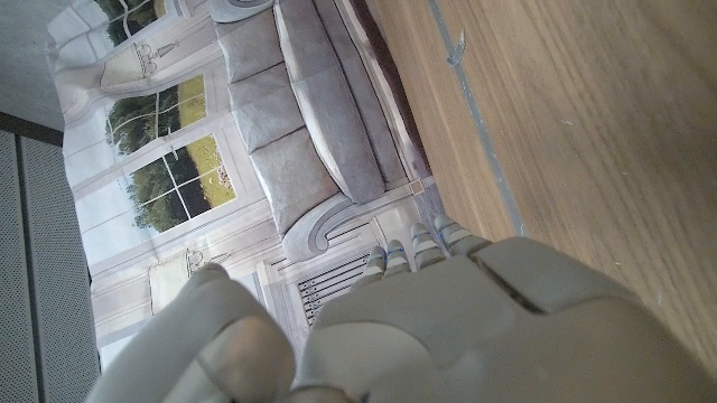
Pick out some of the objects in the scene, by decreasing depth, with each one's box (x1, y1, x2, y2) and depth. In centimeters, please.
- printed living room backdrop: [48, 0, 171, 71]; 69.6 cm
- printed living room backdrop: [105, 75, 206, 156]; 60.3 cm
- printed living room backdrop: [76, 134, 236, 264]; 58.1 cm
- grey tape strip: [447, 30, 466, 67]; 26.3 cm

